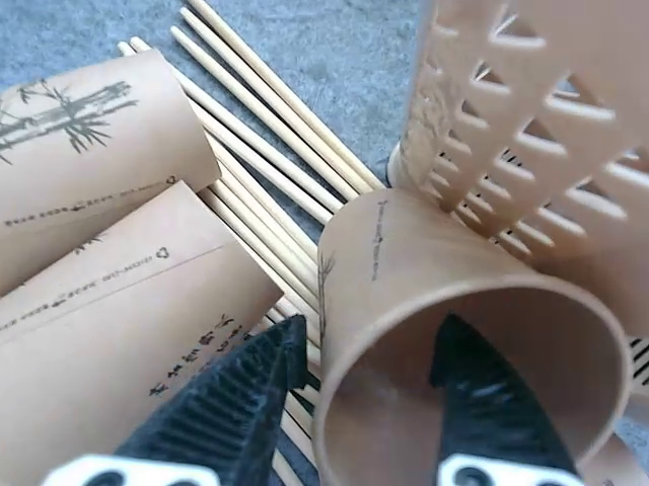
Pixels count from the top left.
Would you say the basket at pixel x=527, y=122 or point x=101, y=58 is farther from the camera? Point x=101, y=58.
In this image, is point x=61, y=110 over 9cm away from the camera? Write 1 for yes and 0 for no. 1
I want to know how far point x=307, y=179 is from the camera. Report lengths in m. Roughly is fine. Around 0.20m.
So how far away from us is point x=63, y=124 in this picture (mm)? Around 143mm.
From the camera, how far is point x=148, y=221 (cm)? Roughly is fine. Around 14cm.
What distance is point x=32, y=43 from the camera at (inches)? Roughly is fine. Around 9in.
